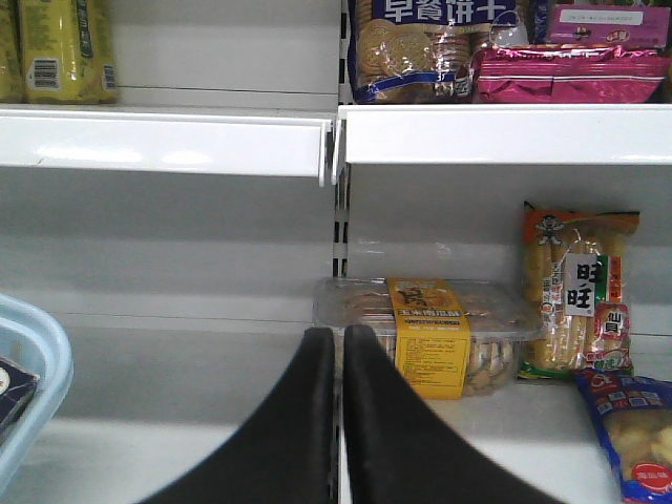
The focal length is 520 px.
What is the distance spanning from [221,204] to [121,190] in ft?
0.421

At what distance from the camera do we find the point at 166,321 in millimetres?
707

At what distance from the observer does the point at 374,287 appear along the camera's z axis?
629 mm

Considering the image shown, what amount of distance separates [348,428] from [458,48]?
1.557 ft

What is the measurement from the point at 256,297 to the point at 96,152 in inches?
16.68

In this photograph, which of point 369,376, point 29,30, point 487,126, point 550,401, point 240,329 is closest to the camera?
point 369,376

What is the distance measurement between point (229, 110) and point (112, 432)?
0.358m

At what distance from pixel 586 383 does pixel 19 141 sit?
1.817 ft

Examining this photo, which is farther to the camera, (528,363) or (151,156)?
(528,363)

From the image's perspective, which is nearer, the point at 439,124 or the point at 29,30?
the point at 439,124

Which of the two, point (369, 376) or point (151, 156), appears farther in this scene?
point (151, 156)

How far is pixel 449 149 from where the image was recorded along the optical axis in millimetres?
273

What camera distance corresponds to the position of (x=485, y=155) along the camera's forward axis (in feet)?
0.895

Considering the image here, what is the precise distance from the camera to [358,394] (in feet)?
0.287

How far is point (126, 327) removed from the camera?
711 mm

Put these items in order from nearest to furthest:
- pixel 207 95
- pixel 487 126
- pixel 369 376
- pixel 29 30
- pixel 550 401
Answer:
pixel 369 376 → pixel 487 126 → pixel 29 30 → pixel 550 401 → pixel 207 95

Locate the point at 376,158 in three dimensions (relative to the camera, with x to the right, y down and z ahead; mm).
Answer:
(21, -41, 274)

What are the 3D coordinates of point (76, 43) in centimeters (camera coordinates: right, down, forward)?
(-25.3, -18.7, 51.0)

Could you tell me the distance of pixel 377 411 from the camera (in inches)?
3.18

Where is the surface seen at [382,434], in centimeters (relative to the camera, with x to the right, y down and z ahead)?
(0.7, 2.8, 7.4)

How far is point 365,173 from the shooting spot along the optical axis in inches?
25.42

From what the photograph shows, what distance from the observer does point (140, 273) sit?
69.4 centimetres

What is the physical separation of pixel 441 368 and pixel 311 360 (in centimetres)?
46.1
